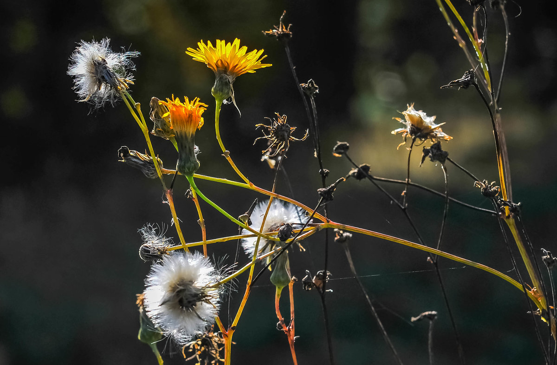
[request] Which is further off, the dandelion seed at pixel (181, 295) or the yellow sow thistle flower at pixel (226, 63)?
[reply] The yellow sow thistle flower.
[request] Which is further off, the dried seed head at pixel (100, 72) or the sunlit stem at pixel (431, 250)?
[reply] The dried seed head.
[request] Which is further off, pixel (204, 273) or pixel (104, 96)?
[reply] Pixel (104, 96).
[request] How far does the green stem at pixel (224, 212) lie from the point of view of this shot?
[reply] About 204 mm.
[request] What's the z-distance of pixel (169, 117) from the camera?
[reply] About 224 mm.
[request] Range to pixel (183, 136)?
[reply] About 222 mm.
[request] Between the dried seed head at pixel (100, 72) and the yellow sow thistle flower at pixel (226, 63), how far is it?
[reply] About 44 mm.
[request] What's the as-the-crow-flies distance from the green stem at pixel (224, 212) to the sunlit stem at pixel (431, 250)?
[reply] About 61 mm.
